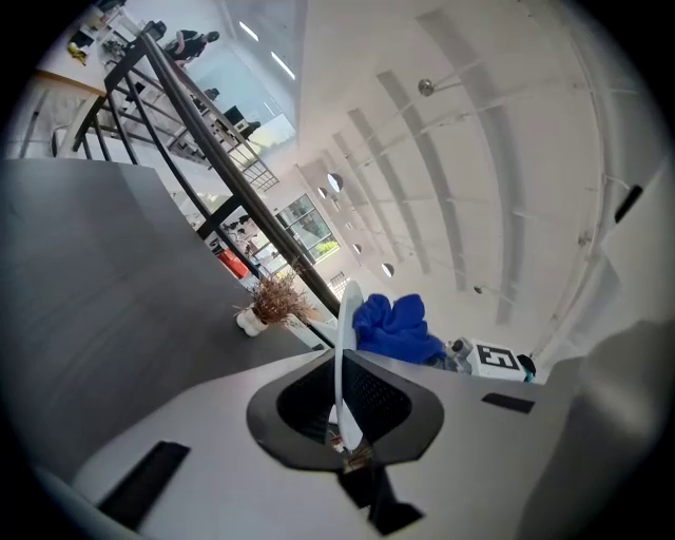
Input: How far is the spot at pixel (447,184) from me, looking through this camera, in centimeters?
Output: Close to 247.0 centimeters.
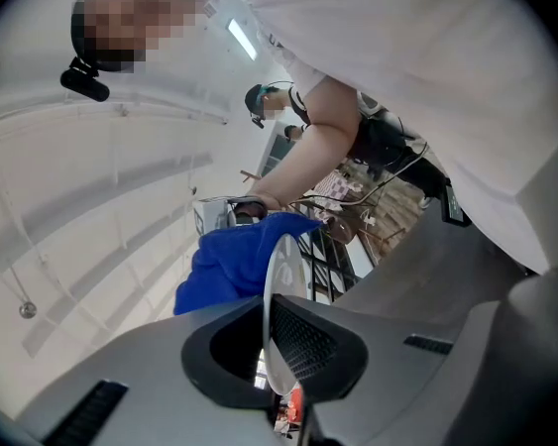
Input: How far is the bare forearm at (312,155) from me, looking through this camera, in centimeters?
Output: Close to 28.2 centimeters.
